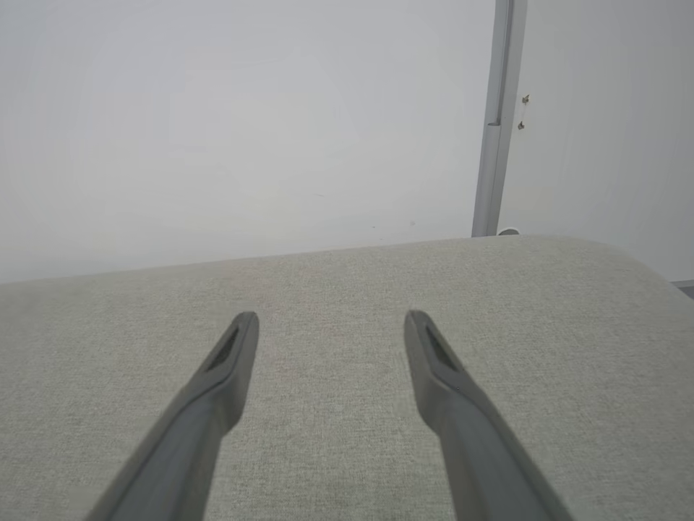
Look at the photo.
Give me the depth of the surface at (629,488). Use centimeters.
18.4 cm.
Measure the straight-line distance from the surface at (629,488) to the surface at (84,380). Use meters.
0.358 m.
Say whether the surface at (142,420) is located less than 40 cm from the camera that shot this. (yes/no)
Yes.
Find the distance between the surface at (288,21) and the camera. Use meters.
0.436 m.
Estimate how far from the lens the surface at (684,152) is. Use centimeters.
62.4 cm.
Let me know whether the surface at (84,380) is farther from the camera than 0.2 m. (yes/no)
Yes.
